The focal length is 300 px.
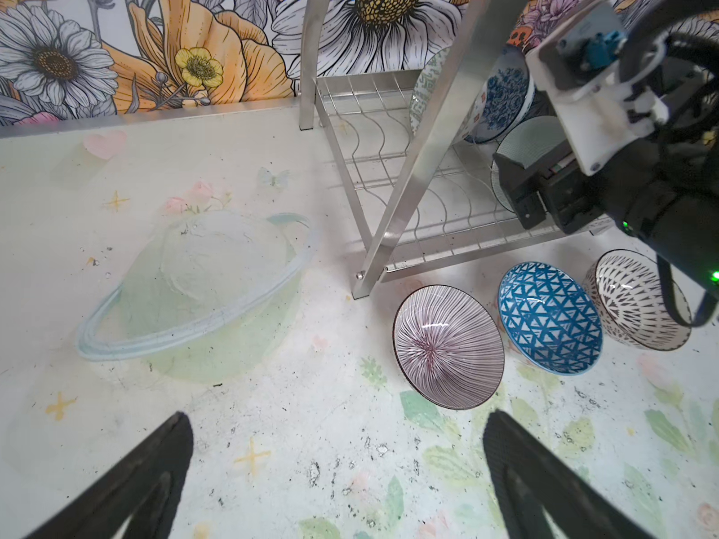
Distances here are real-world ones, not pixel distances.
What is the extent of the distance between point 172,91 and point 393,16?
0.349 meters

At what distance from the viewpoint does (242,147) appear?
42.3 cm

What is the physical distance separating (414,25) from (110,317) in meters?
0.564

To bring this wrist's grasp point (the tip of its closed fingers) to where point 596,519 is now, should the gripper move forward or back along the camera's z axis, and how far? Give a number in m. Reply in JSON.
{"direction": "back", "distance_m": 0.031}

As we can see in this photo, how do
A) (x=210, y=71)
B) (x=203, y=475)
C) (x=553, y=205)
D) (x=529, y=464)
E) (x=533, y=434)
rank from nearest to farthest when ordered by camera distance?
(x=529, y=464) < (x=553, y=205) < (x=203, y=475) < (x=533, y=434) < (x=210, y=71)

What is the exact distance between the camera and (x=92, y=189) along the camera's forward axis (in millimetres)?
356

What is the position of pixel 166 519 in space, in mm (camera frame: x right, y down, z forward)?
(-51, 62, 78)

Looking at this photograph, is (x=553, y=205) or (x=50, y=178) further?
(x=50, y=178)

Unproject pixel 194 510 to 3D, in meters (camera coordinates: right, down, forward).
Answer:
(-0.145, 0.197, 0.262)

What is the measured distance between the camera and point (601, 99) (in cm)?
20.3

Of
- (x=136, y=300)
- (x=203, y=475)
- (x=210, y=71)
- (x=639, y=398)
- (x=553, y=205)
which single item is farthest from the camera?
(x=210, y=71)

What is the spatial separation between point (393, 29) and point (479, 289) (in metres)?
0.394

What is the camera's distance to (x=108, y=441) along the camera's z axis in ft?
0.877

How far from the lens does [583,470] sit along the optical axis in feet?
1.118

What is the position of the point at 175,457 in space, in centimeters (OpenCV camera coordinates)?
(-5.1, 4.9, 8.2)

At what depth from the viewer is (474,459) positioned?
324mm

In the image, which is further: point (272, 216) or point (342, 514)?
point (272, 216)

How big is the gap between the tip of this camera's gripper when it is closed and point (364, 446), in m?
0.242

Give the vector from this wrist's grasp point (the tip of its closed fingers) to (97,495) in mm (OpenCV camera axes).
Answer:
(-47, -4, -35)

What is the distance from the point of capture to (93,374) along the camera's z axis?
0.932 ft

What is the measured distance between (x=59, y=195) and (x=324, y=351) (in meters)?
0.370

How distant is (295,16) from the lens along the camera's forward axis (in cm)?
40.2

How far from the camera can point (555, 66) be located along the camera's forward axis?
19.5 centimetres

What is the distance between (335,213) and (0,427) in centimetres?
38.6

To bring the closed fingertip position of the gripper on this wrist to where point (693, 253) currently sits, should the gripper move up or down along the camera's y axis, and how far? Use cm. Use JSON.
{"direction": "up", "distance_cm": 5.7}

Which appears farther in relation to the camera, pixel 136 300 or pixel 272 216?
pixel 272 216

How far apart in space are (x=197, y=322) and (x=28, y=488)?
0.177m
